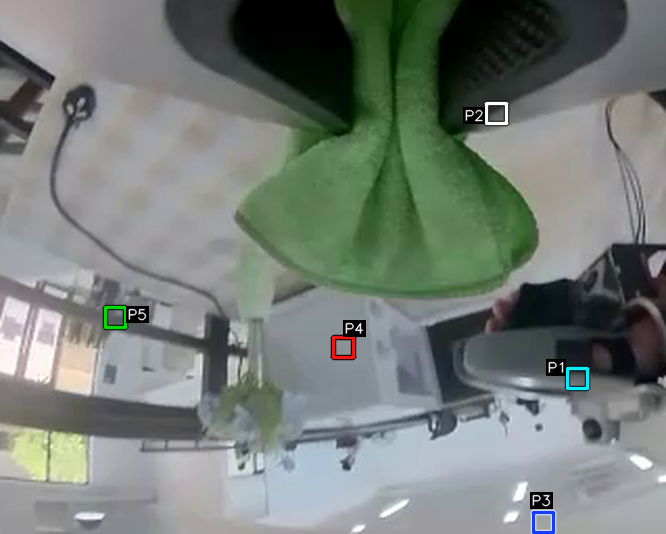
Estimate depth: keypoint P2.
Approx. 6.4 centimetres
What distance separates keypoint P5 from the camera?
Approx. 63.1 centimetres
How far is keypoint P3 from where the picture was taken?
Approx. 189.2 centimetres
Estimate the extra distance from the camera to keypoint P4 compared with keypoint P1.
Approx. 39.8 centimetres
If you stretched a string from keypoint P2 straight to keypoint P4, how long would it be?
Approx. 49.8 centimetres
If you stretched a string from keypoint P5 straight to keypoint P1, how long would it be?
Approx. 78.1 centimetres
